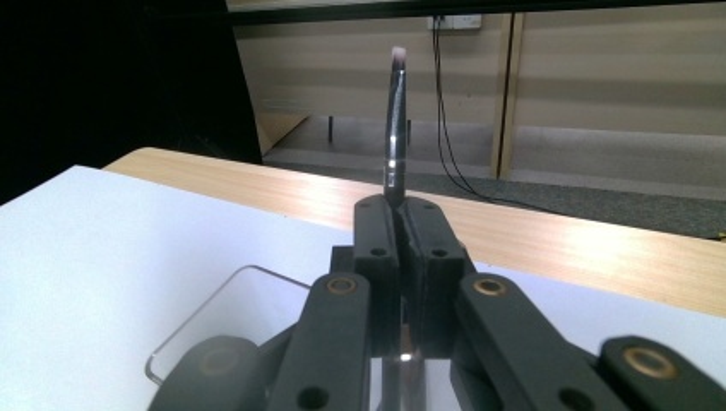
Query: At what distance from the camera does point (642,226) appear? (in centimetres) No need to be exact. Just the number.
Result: 125
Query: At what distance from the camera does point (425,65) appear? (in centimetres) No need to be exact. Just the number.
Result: 132
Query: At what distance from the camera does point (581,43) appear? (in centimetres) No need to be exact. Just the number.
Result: 113
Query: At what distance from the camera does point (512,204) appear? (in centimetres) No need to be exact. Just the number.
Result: 142
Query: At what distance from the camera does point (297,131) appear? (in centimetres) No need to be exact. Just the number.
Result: 212
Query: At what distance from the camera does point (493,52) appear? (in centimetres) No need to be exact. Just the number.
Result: 123
